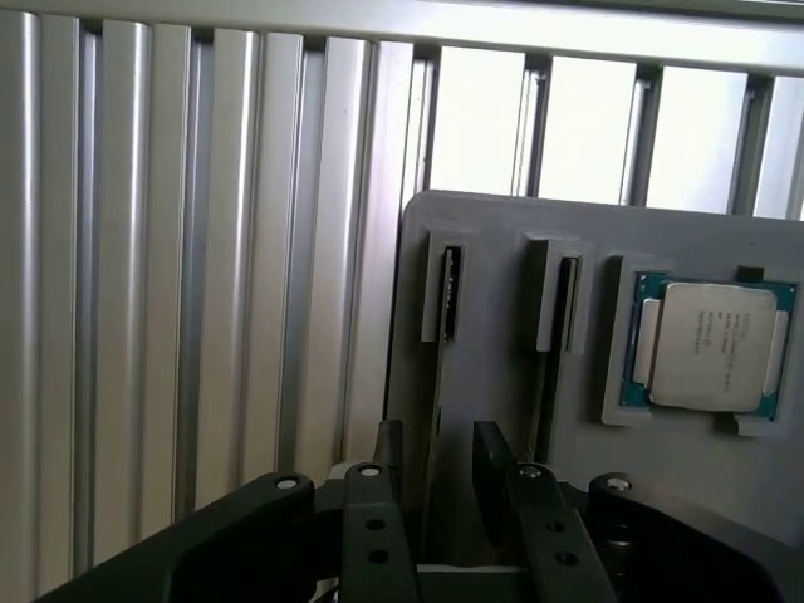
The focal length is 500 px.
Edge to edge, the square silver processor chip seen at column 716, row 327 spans 3.8 cm.
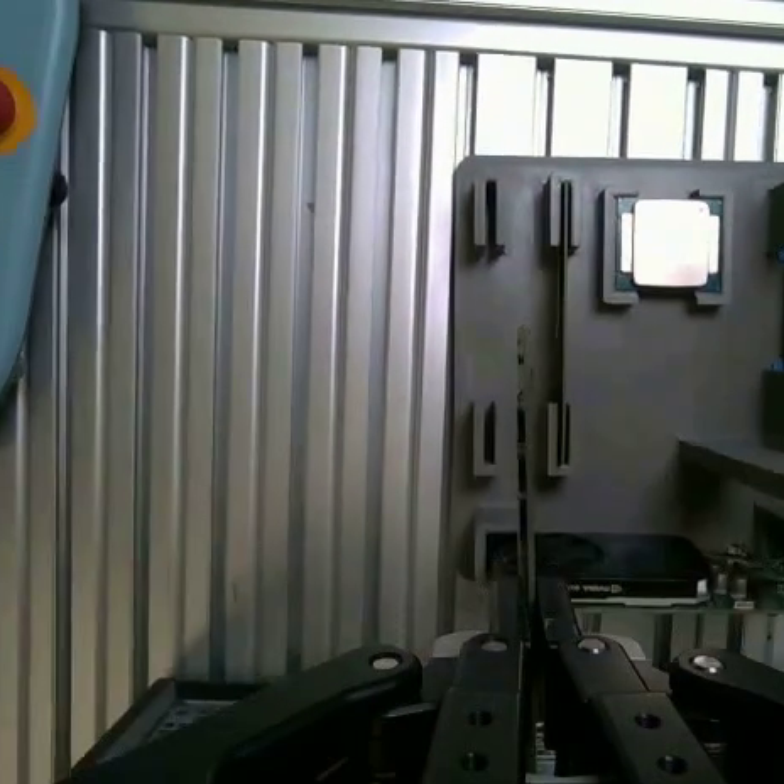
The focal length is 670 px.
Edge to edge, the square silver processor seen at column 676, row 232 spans 4.3 cm.
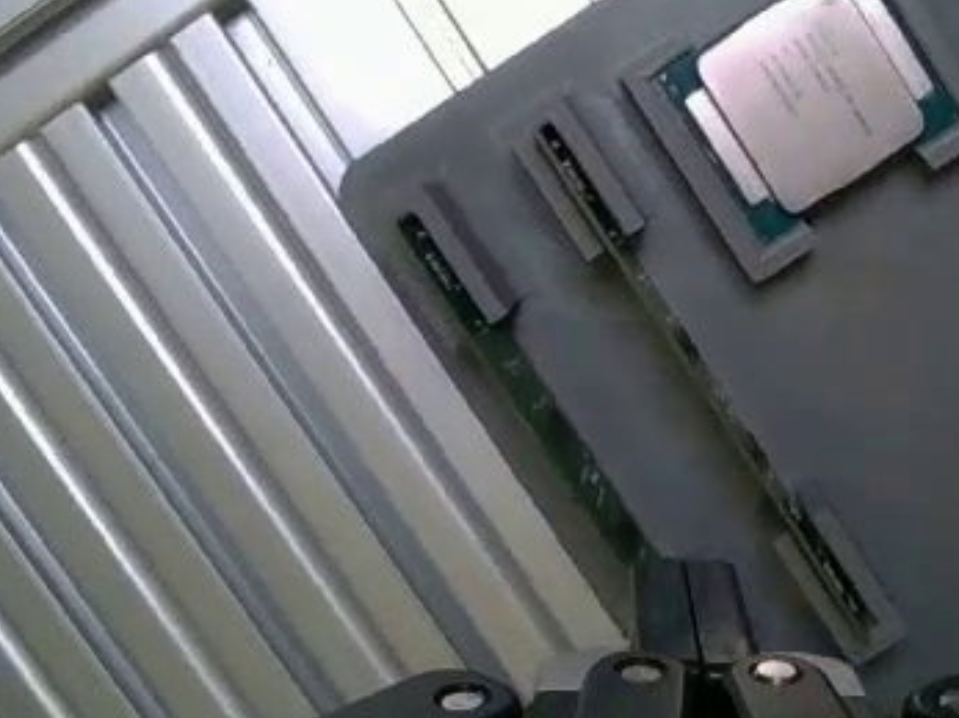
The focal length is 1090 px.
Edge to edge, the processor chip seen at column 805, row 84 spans 3.8 cm.
